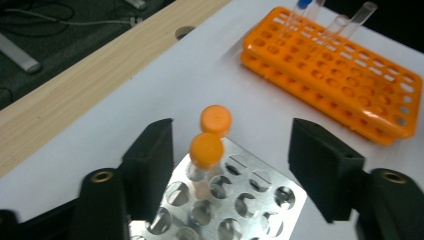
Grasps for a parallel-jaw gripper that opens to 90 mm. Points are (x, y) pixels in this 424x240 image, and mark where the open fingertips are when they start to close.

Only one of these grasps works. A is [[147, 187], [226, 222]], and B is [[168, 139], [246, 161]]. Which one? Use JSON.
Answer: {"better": "B", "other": "misses"}

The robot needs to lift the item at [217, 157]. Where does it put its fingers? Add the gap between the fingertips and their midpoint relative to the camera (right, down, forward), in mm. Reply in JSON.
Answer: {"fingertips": [[179, 141], [236, 158]], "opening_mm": 44, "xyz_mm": [-3, 22, 161]}

